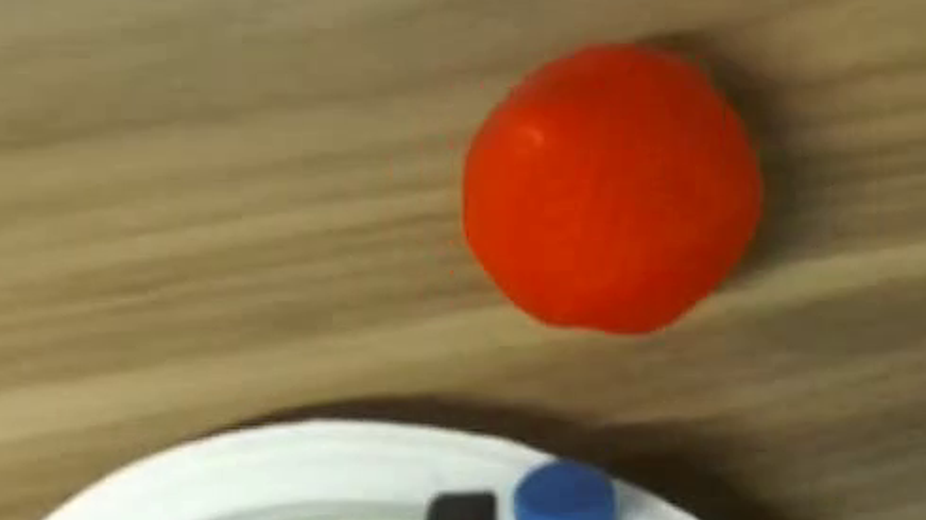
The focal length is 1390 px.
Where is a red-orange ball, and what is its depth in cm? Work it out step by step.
Position in the image: (609, 173)
Edge pixels: (497, 285), (722, 98)
Apparent span = √((722 − 497)² + (285 − 98)²) = 293 px
Actual span ≈ 4.3 cm
Distance from the camera = focal length × actual span / apparent span = 1390 × 4.3 / 293 = 20.4 cm
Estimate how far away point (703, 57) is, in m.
0.227
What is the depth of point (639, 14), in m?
0.226
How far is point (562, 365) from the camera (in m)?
0.257
